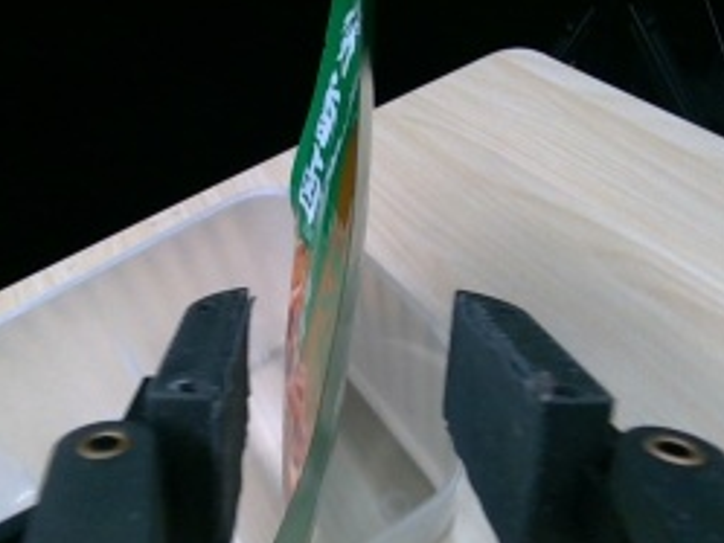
For the spot at (713, 50) versus the spot at (673, 120), the deeper object is the spot at (713, 50).
From the camera's viewpoint, the closer of the spot at (175, 323) and the spot at (388, 225) is the spot at (175, 323).
Between the spot at (705, 480) and the spot at (710, 239), the one that comes first in depth is the spot at (705, 480).
The range from the camera to the spot at (370, 512) is 261 mm.
The spot at (175, 323) lies at a distance from the spot at (713, 50) of about 1248 mm.
